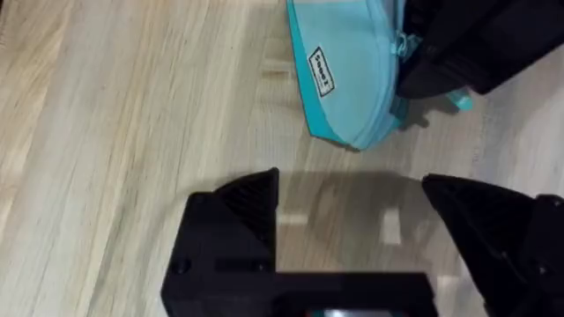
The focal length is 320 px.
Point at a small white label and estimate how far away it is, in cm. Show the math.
Location: (321, 71)
Opposite edges: (314, 51), (328, 93)
Apparent size = √((328 - 314)² + (93 - 51)²) = 44 px
Physical size ≈ 3.3 cm
Depth = focal length · physical size / apparent size = 320 · 3.3 / 44 = 24.0 cm
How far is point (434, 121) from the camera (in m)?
0.261
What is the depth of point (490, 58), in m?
0.134
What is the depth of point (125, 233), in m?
0.267
